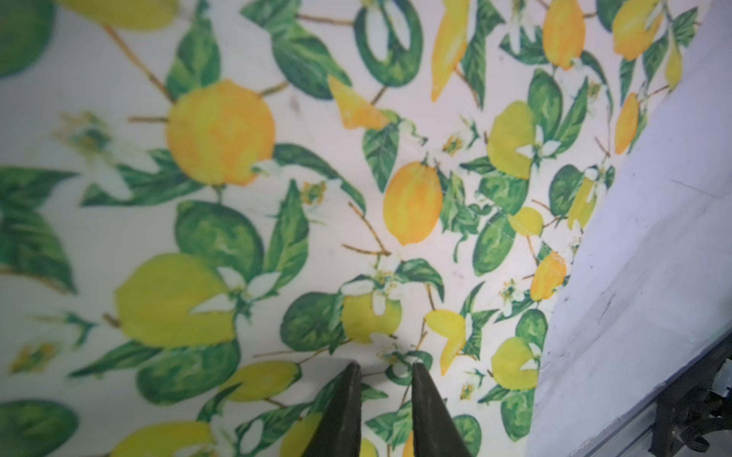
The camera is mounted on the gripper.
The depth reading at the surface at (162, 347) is 3 inches.
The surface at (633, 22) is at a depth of 4 inches.
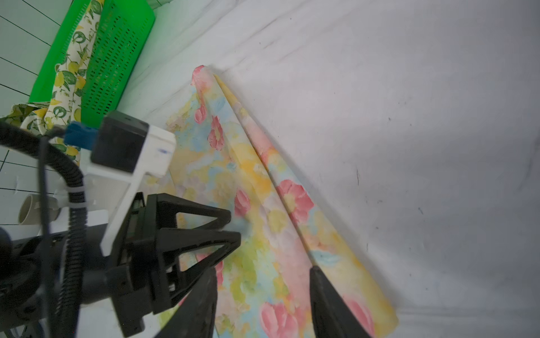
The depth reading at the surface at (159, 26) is 18 inches.
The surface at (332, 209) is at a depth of 7 inches.
